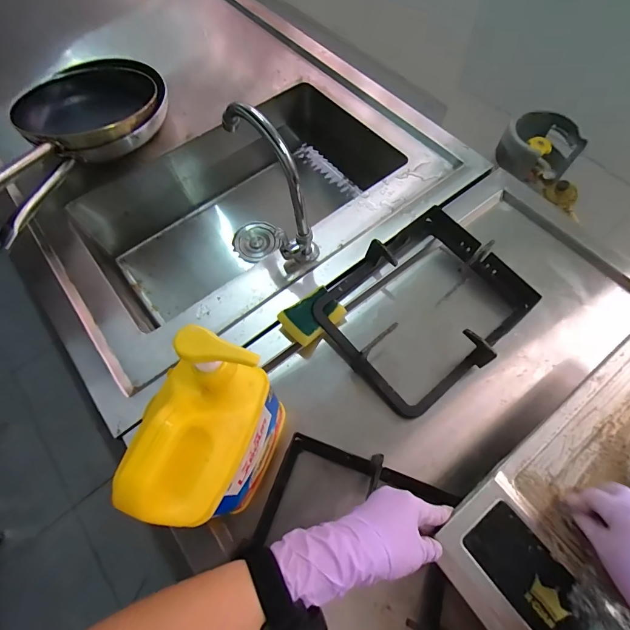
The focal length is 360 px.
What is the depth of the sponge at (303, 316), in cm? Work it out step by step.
Endpoints: (291, 341), (342, 306)
Physical span ≈ 9.6 cm
Apparent span = sqrt((342 - 291)^2 + (341 - 306)^2) = 62 px
Depth = focal length * physical span / apparent span = 360 * 9.6 / 62 = 55.7 cm
